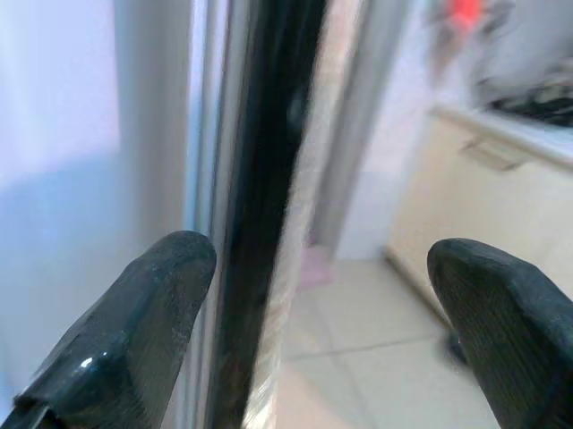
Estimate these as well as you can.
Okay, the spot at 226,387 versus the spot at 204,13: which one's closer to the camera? The spot at 204,13
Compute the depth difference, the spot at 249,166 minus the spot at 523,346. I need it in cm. 2.9 cm
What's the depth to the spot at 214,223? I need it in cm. 10.3 cm
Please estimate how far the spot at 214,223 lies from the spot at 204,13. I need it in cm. 5.2 cm
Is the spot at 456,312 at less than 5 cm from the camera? No
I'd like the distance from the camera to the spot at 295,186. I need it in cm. 10.1 cm
